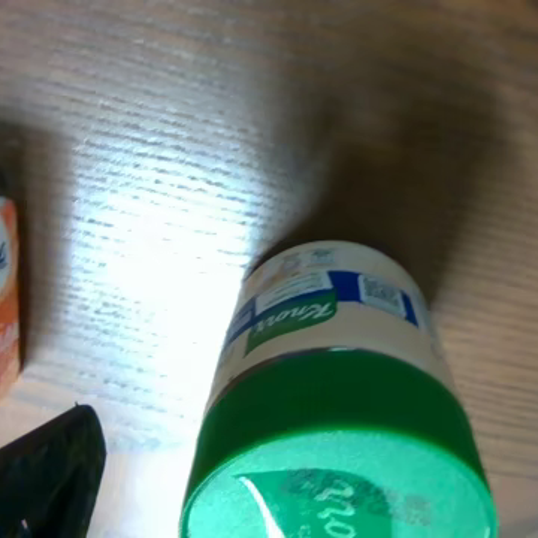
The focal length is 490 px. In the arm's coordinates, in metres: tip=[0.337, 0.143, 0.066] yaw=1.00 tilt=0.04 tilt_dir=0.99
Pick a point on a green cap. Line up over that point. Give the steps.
Green cap: pixel (336, 456)
Where the gripper would land: (329, 444)
Error right in the picture ≈ 0.001 m
Error up in the picture ≈ 0.002 m
Picture right, in the arm's axes = (cos(yaw), sin(yaw)) = (cos(1.00), sin(1.00)) = (0.540, 0.841)
Picture up, in the arm's axes = (-sin(yaw), cos(yaw)) = (-0.841, 0.540)
Move = error right · picture right + error up · picture up = 0.001 · (0.540, 0.841) + 0.002 · (-0.841, 0.540) = (-0.001, 0.002) m
Goal = tip + move = (0.337, 0.143) + (-0.001, 0.002) = (0.336, 0.145) m
Length of the move = √((-0.001)² + 0.002²) = 0.002 m
Lined up to begin with (within 0.02 m)? 0.002 < 0.02, so yes
